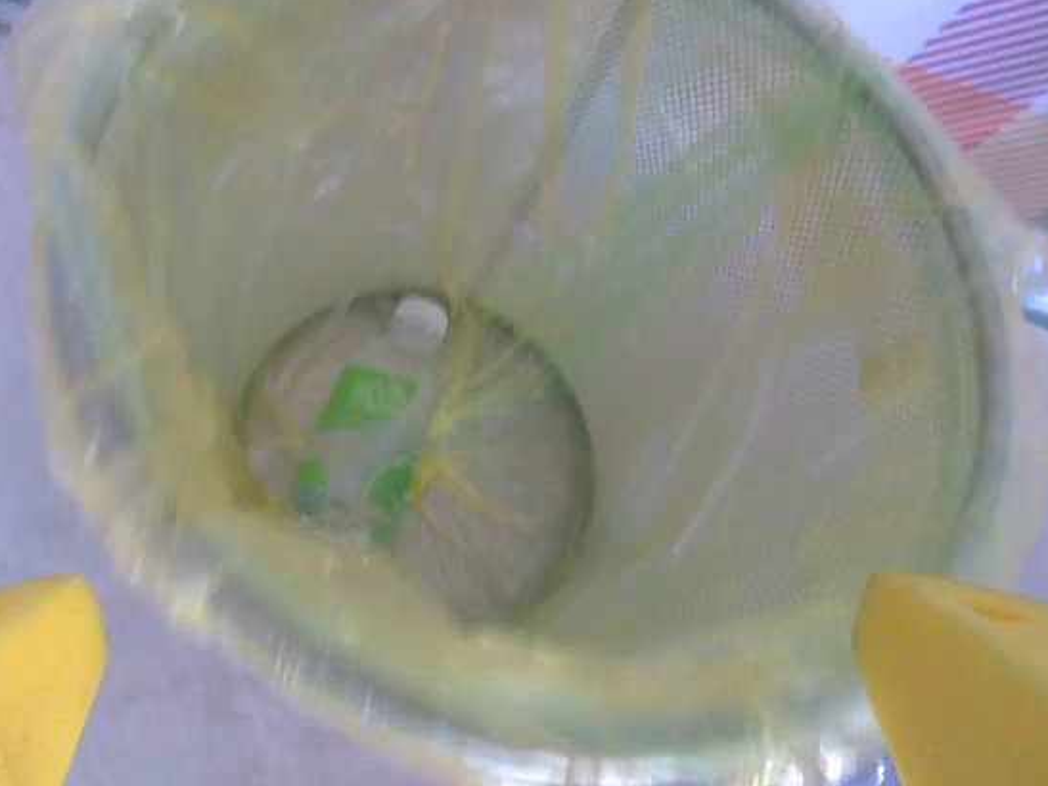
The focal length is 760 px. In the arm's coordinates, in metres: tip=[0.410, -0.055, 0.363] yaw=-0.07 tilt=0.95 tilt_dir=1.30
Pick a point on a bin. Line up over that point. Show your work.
Bin: pixel (790, 252)
Where the gripper would land: (394, 649)
Offset right in the image ≈ 0.159 m
Offset up in the image ≈ 0.147 m
Image right, in the arm's axes = (cos(yaw), sin(yaw)) = (cos(-0.07), sin(-0.07)) = (0.998, -0.070)
Image up, in the arm's axes = (-sin(yaw), cos(yaw)) = (0.070, 0.998)
Move = offset right × image right + offset up × image up = 0.159 × (0.998, -0.070) + 0.147 × (0.070, 0.998) = (0.169, 0.136) m
Target = tip + move = (0.410, -0.055) + (0.169, 0.136) = (0.579, 0.081) m
Distance to move = √(0.169² + 0.136²) = 0.217 m
Lined up before moving (within 0.02 m)? 0.217 ≥ 0.02, so no
